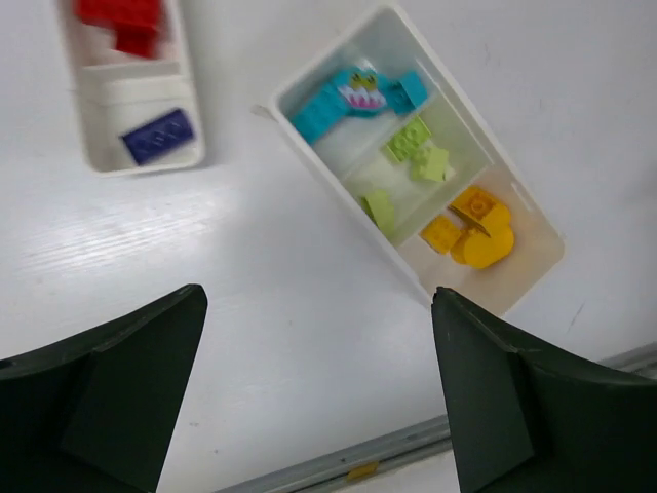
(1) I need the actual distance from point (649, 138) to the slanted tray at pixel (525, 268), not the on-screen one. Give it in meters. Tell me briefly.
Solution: I'd say 0.270 meters.
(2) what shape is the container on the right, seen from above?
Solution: rectangle with rounded corners
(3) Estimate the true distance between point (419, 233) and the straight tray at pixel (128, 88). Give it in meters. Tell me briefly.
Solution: Somewhere around 0.331 meters.
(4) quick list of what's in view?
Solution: two white trays, colourful toy bricks, white table, gripper fingers
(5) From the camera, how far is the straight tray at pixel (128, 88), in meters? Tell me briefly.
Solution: Maybe 0.382 meters.
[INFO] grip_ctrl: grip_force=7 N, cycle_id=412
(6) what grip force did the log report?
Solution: 7 N
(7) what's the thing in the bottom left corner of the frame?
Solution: a black gripper finger
